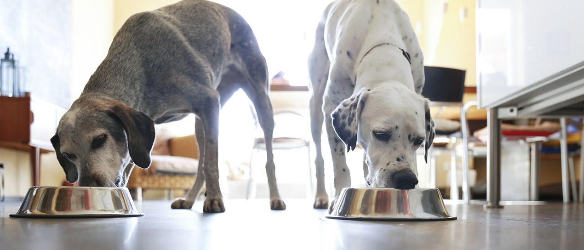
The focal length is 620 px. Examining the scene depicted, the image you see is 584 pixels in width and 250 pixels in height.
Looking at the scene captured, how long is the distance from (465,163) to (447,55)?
520cm

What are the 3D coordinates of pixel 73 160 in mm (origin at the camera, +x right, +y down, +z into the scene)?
(-809, 132, 2297)

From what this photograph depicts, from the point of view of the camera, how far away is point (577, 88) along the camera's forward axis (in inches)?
98.2

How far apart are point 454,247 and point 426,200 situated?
96 centimetres

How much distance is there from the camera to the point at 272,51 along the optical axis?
38.9 feet

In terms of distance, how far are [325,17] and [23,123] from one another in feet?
10.4

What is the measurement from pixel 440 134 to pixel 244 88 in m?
2.96

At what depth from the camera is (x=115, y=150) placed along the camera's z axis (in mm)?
2340

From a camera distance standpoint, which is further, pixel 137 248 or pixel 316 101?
pixel 316 101

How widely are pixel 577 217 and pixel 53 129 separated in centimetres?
490

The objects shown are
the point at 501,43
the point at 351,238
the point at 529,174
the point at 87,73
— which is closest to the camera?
the point at 351,238

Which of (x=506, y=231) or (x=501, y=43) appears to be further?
(x=501, y=43)

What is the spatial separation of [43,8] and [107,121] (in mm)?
5381

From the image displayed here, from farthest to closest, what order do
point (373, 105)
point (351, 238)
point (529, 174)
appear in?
1. point (529, 174)
2. point (373, 105)
3. point (351, 238)

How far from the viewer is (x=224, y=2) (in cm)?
1161

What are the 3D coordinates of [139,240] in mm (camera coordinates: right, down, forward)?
(-297, 225, 1204)

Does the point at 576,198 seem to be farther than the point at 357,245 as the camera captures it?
Yes

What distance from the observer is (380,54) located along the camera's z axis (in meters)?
2.57

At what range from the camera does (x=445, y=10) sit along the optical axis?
1018 centimetres

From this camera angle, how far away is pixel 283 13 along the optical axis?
1196 cm

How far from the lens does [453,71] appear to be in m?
5.23

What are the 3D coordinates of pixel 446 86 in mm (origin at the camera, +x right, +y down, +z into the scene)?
(1314, -326, 5227)

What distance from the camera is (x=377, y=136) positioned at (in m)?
2.20
